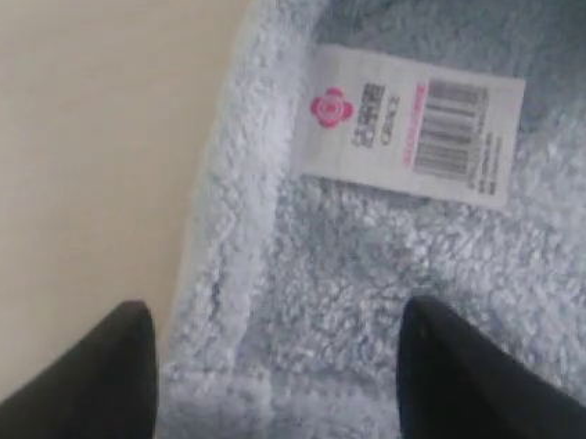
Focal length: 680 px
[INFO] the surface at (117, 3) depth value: 149 mm.
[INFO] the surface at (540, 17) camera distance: 159 mm.
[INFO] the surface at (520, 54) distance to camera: 157 mm.
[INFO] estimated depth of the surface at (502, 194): 146 mm.
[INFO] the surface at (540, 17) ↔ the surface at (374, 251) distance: 69 mm.
